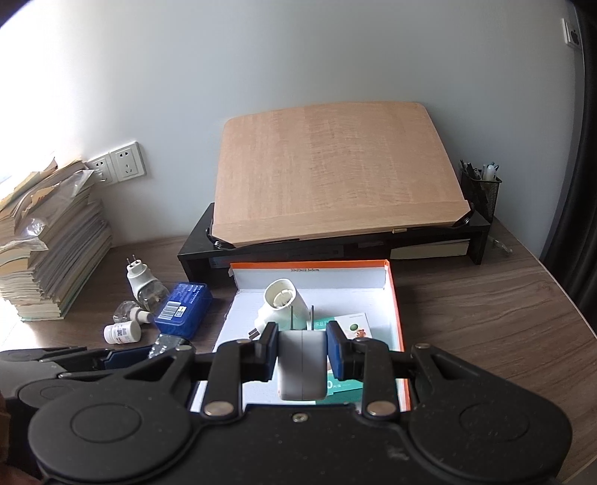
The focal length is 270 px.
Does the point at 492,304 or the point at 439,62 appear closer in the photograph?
the point at 492,304

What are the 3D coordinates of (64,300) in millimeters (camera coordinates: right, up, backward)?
(-500, -82, -433)

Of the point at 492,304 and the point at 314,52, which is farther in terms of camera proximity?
the point at 314,52

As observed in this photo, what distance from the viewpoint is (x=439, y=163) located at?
0.400 metres

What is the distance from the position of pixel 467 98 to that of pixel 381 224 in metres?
0.389

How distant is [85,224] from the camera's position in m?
0.525

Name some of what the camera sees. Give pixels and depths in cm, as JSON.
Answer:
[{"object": "white adapter", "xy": [301, 367], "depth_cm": 12.7}]

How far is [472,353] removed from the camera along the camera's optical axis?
27.8 cm

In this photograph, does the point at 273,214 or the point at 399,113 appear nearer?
the point at 273,214

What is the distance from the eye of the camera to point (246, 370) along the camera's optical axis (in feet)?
0.307

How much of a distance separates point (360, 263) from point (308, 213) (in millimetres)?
99

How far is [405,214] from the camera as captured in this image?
14.28 inches

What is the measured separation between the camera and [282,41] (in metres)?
0.399

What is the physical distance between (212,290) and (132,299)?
0.170 meters

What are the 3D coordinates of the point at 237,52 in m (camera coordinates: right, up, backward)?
(-0.118, 0.398, -0.411)

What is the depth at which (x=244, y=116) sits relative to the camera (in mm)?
481

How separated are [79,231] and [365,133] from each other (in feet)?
2.131

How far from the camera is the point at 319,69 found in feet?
1.414
